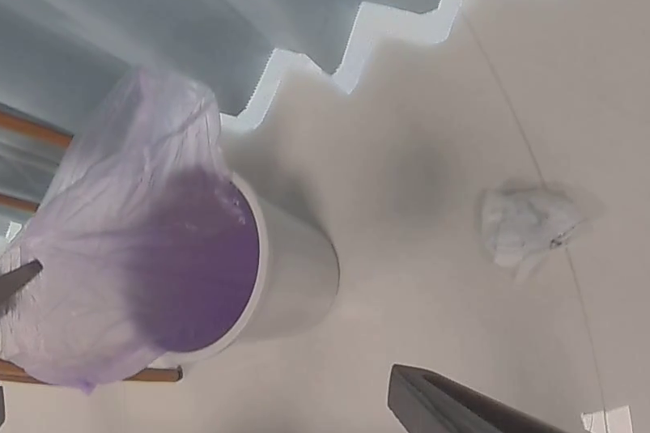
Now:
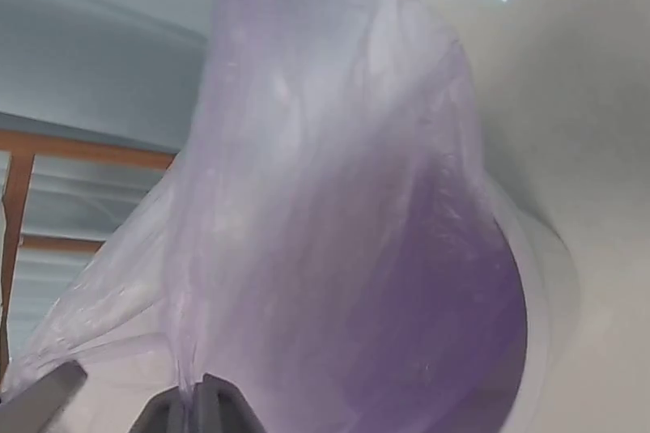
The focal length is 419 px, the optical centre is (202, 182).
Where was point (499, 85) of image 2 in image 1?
[321, 146]
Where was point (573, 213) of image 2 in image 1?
[345, 236]
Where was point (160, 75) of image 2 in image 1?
[98, 87]
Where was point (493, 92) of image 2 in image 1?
[317, 150]
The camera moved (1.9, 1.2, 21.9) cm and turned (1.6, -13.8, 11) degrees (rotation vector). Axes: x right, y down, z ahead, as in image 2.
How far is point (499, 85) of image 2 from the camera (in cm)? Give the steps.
Match in image 1: (321, 146)
Lens distortion: too large to triangulate
Estimated depth ≈ 37.4 cm
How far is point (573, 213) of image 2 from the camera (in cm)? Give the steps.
Match in image 1: (345, 236)
Lens distortion: too large to triangulate
Estimated depth ≈ 29.9 cm
